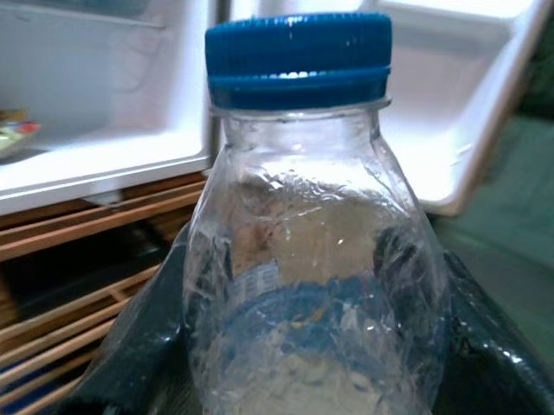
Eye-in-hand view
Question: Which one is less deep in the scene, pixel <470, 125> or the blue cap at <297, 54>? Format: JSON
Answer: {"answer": "blue cap at <297, 54>"}

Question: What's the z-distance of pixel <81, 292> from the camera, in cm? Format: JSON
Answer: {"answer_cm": 53.9}

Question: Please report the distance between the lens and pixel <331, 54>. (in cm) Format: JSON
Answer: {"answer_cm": 5.8}

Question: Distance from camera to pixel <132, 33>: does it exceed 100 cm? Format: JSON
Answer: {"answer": false}

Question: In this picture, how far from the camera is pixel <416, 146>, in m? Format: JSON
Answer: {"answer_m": 0.499}

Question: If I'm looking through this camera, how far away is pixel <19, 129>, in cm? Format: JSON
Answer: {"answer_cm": 44.6}

